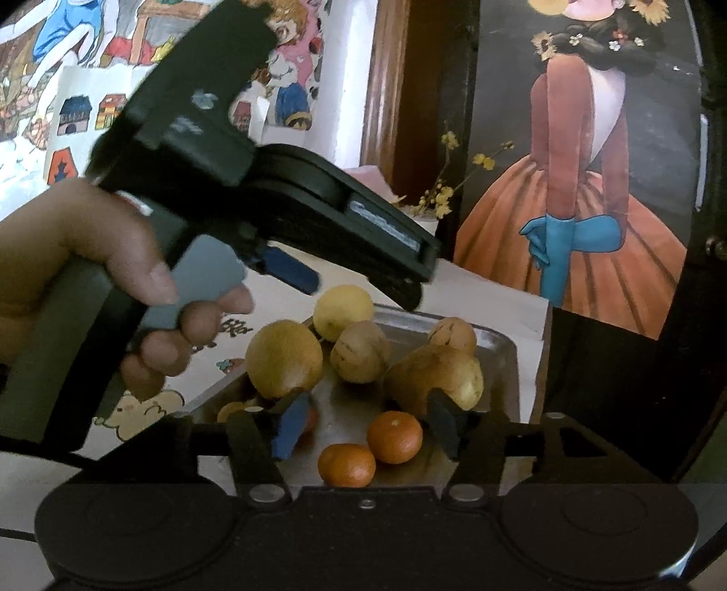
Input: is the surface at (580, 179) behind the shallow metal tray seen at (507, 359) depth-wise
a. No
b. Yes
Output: b
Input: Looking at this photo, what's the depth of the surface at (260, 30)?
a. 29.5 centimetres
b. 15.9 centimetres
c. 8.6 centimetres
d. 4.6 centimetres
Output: c
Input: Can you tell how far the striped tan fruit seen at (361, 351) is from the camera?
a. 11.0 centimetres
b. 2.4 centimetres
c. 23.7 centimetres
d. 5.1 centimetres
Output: c
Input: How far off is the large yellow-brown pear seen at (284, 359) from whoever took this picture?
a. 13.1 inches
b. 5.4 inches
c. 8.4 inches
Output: c
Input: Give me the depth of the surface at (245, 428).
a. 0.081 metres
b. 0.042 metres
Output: a
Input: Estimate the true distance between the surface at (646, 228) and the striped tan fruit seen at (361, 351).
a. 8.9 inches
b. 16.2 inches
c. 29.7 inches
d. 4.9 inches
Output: c
